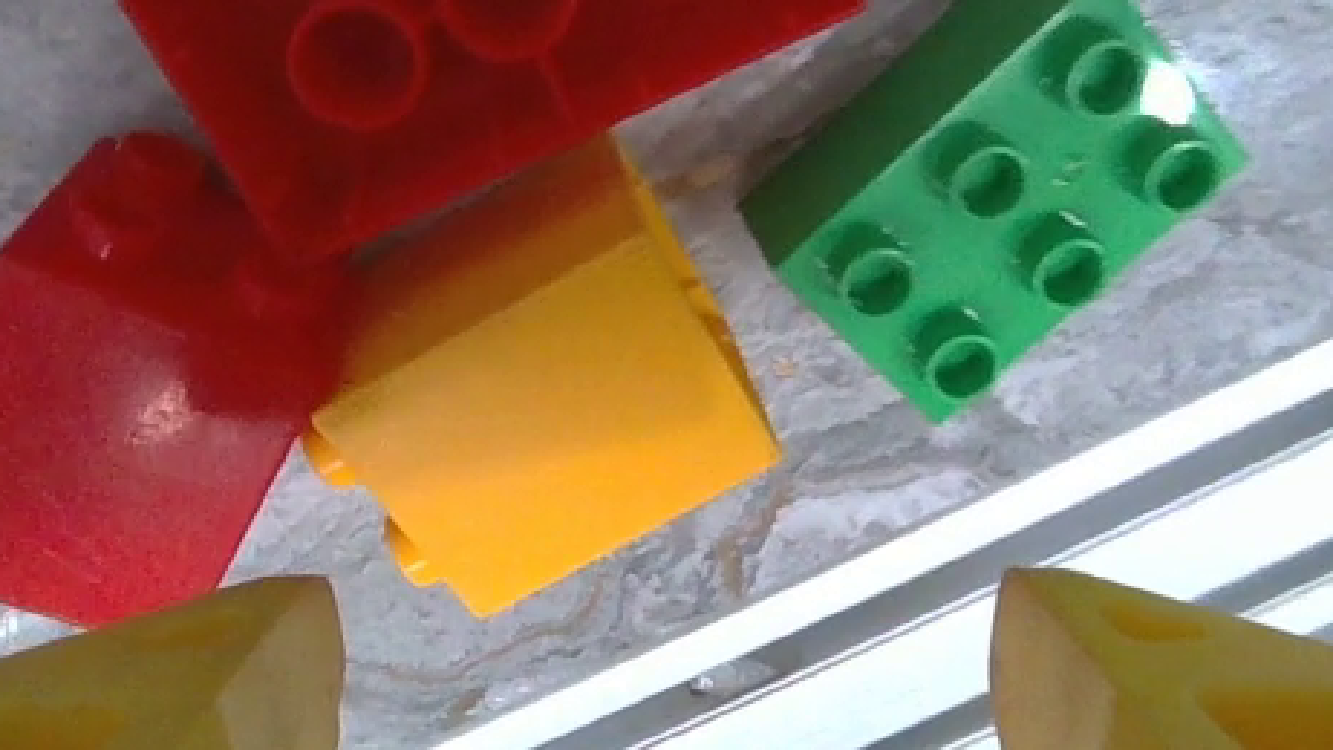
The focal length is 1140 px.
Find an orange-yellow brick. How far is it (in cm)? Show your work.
Pixel: (549, 396)
Edges: (429, 233), (608, 552)
Size in pixels = sqrt((608 - 429)**2 + (552 - 233)**2) = 366 px
True size ~ 4.1 cm
Depth = focal length * true size / size in pixels = 1140 * 4.1 / 366 = 12.8 cm
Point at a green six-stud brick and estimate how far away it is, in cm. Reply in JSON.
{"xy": [993, 212], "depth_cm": 12.5}
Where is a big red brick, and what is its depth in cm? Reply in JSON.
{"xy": [491, 21], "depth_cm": 10.8}
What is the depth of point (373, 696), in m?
0.166
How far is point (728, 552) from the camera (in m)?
0.165
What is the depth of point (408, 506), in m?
0.120
